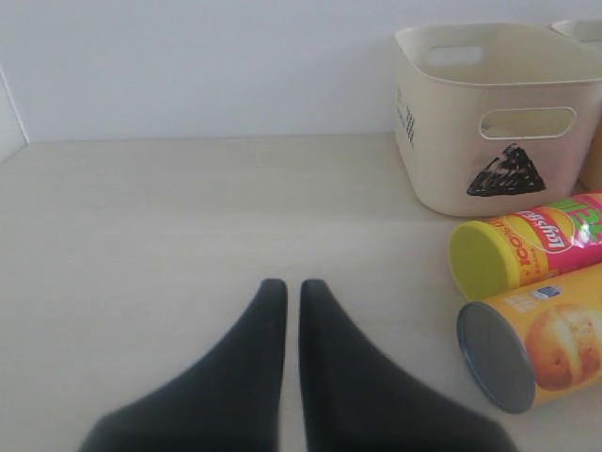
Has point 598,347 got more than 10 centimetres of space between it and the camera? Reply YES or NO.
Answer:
YES
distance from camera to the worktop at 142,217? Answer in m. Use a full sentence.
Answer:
From where the picture was taken, the worktop at 142,217 is about 0.507 metres away.
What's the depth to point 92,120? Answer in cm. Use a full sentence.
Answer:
Relative to the camera, point 92,120 sits at a depth of 66.0 centimetres.
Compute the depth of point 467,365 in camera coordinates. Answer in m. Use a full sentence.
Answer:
The camera is separated from point 467,365 by 0.325 metres.
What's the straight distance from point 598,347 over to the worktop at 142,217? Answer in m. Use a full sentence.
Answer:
Between point 598,347 and the worktop at 142,217, the distance is 0.423 metres.
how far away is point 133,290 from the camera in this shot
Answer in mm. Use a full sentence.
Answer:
From where the picture was taken, point 133,290 is about 408 millimetres away.
